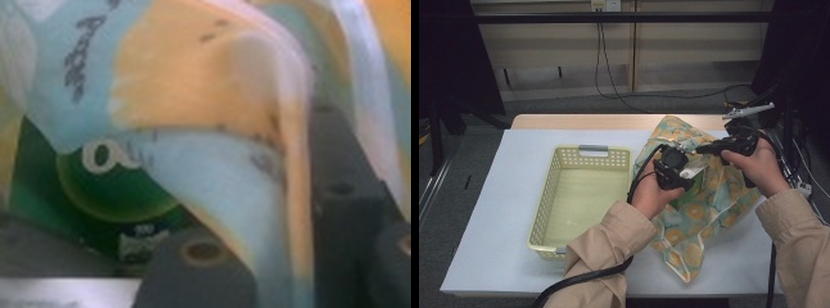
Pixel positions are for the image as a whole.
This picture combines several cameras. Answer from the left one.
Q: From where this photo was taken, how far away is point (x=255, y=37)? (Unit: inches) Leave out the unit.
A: 3.7
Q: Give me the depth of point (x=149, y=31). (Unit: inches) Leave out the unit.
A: 4.0
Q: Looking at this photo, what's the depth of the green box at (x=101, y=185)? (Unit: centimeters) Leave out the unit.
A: 19.3
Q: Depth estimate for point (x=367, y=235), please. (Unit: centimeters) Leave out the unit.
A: 7.8
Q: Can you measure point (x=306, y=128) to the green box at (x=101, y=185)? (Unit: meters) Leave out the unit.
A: 0.114
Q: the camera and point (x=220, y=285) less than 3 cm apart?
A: No.
